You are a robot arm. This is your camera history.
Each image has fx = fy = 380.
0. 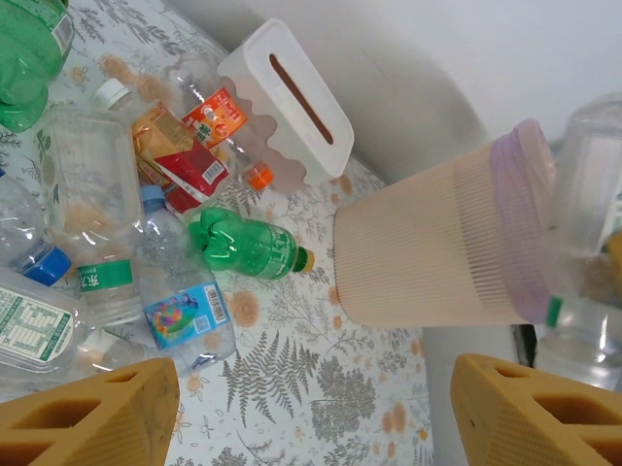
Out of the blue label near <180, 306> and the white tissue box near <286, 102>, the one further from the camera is the white tissue box.
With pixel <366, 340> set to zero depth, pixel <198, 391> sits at -24 cm.
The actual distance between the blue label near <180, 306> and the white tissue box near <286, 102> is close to 26 cm.
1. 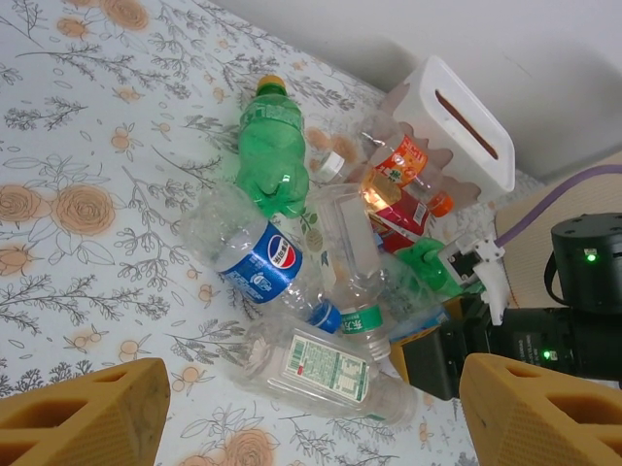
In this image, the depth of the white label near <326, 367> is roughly 28 cm.
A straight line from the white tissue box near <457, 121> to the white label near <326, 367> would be 36 cm long.
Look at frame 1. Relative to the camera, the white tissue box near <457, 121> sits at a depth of 48 cm.
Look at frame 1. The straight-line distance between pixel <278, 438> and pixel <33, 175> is 27 cm.
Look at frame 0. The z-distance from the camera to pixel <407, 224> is 51 cm.
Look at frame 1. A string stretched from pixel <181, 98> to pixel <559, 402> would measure 37 cm.
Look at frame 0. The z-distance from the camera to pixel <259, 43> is 43 cm.
